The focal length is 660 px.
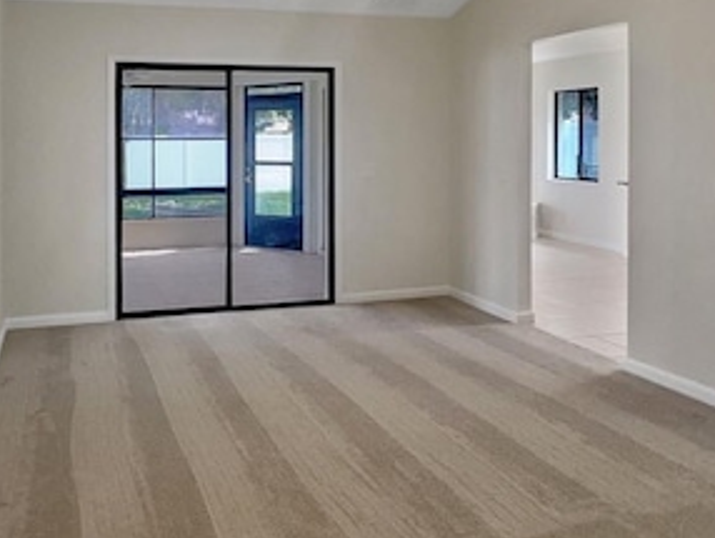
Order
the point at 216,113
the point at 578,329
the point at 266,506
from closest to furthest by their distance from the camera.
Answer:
the point at 266,506, the point at 578,329, the point at 216,113

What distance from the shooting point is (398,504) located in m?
2.76

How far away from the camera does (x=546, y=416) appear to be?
3.74 meters

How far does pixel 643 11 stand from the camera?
13.6 feet

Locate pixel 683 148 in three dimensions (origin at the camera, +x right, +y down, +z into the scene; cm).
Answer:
(174, -71, 403)

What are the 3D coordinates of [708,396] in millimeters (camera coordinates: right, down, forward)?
(1770, 619, 4039)

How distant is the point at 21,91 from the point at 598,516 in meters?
4.49

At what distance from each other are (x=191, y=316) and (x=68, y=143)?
5.67 ft

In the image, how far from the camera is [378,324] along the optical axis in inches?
213

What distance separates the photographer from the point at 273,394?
12.6 feet

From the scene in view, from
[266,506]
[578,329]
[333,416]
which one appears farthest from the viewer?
[578,329]

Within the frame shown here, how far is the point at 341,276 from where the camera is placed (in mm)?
6007

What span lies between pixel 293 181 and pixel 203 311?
3263 millimetres

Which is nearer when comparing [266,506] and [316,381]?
[266,506]

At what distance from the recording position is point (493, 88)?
18.4ft

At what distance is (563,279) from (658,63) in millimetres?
3749

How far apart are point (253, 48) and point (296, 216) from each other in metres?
3.37

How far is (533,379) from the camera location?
170 inches

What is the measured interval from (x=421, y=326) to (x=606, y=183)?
17.5 ft

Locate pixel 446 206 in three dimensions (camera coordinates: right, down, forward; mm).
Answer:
(739, -622, 6354)

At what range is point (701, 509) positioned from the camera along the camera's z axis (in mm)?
2934

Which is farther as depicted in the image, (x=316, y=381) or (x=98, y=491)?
(x=316, y=381)
